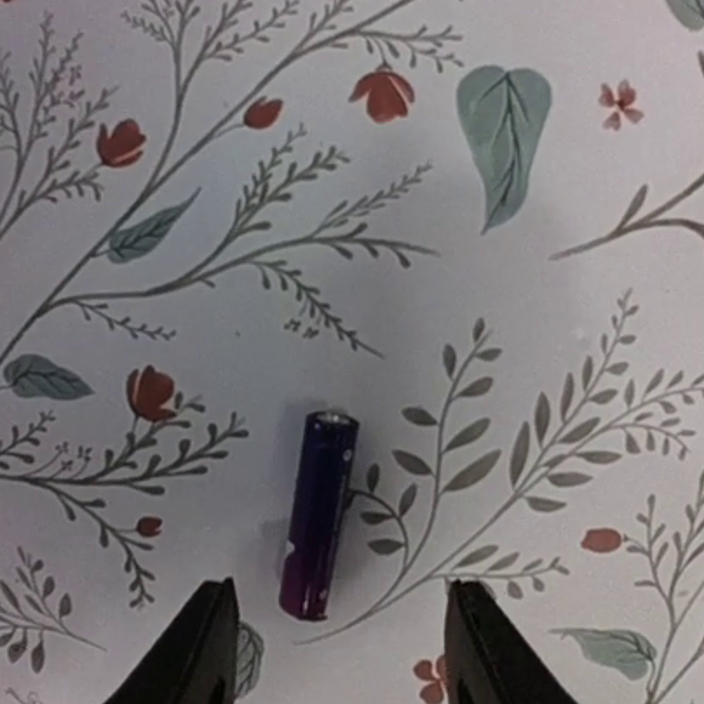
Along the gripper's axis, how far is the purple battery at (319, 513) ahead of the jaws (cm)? 2.0 cm
